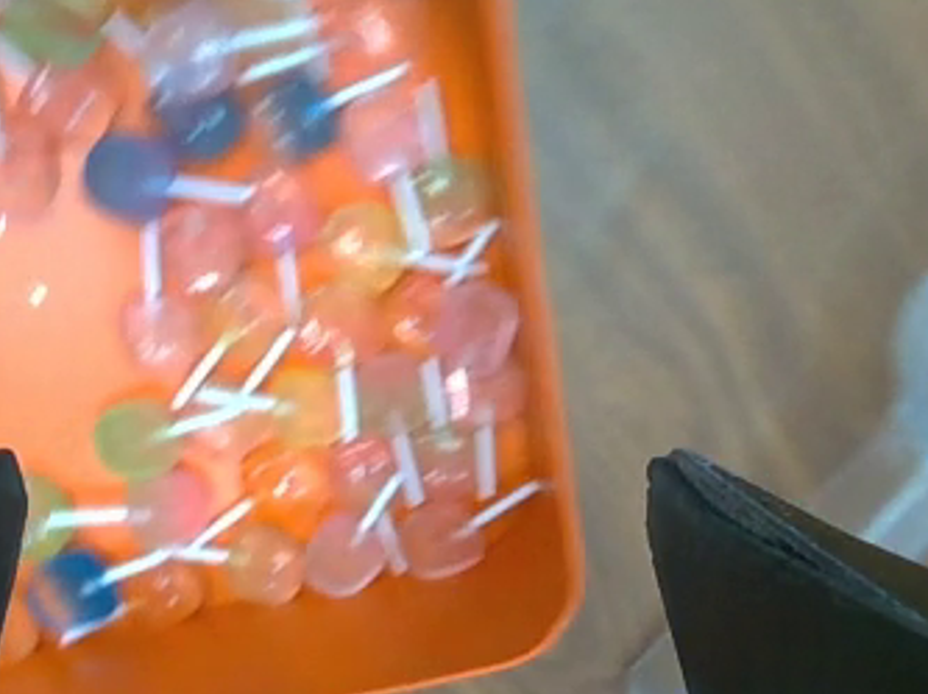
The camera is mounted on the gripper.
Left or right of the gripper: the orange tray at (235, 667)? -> left
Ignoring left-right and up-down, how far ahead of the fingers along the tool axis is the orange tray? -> approx. 3.3 cm
